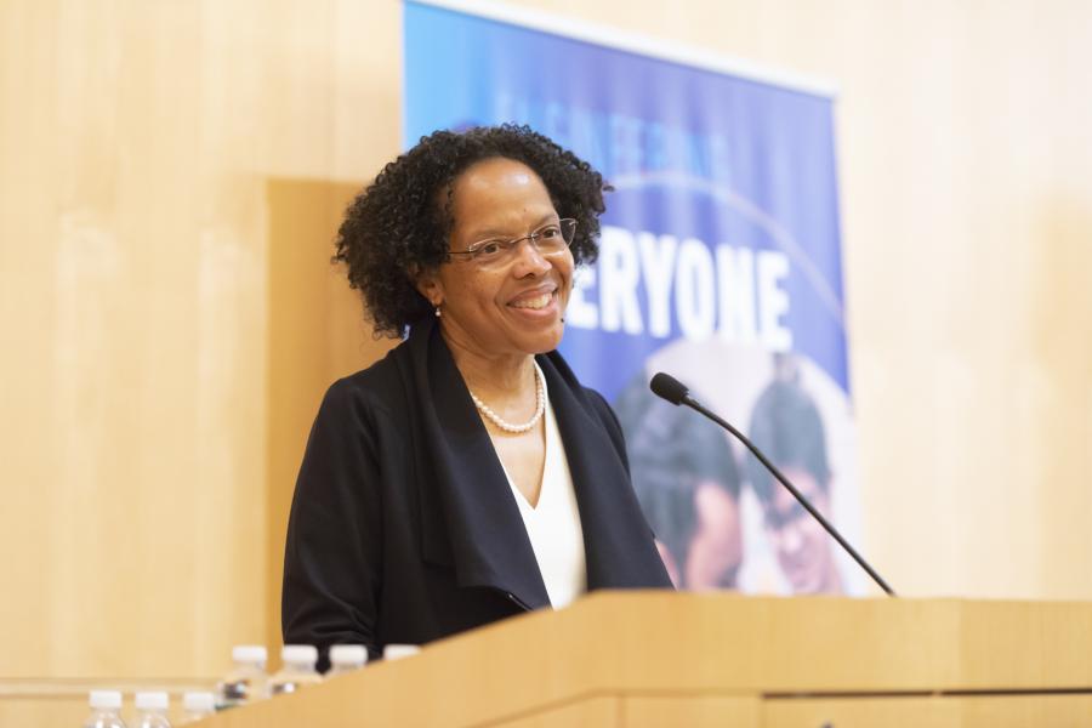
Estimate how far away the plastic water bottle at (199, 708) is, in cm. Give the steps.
Edge pixels: (182, 703), (215, 703)
Actual size ≈ 4.5 cm
Apparent size = 215 − 182 = 33 px
Focal length ≈ 3150 px
Distance from the camera = focal length × actual size / apparent size = 3150 × 4.5 / 33 = 429.5 cm
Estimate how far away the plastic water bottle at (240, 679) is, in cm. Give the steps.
Edge pixels: (243, 645), (243, 704)
Actual size ≈ 7.7 cm
Apparent size = 704 − 645 = 59 px
Distance from the camera = focal length × actual size / apparent size = 3150 × 7.7 / 59 = 411.1 cm
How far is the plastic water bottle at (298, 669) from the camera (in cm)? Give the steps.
Edge pixels: (269, 678), (321, 678)
Actual size ≈ 6.2 cm
Apparent size = 321 − 269 = 52 px
Distance from the camera = focal length × actual size / apparent size = 3150 × 6.2 / 52 = 375.6 cm
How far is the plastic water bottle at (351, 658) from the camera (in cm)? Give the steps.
Edge pixels: (328, 658), (368, 658)
Actual size ≈ 4.5 cm
Apparent size = 368 − 328 = 40 px
Distance from the camera = focal length × actual size / apparent size = 3150 × 4.5 / 40 = 354.4 cm
